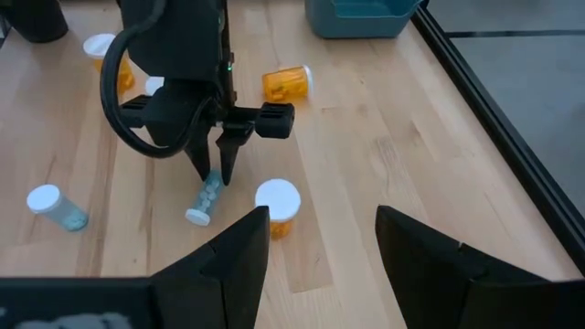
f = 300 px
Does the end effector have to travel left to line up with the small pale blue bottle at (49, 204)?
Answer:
Yes
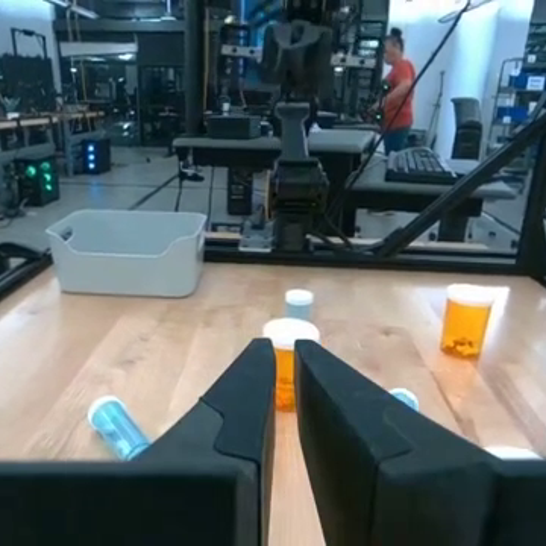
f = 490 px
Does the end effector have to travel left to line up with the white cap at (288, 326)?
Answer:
No
